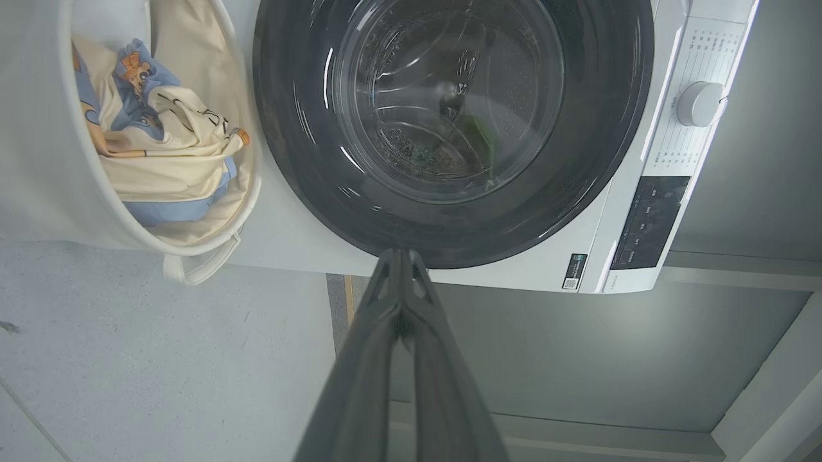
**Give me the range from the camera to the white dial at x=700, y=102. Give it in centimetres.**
38.5 centimetres

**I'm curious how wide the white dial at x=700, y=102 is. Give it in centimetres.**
5.3 centimetres

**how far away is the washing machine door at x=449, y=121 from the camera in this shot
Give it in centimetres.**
46.8 centimetres

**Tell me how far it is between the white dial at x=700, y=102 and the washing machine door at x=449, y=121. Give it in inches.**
12.8 inches

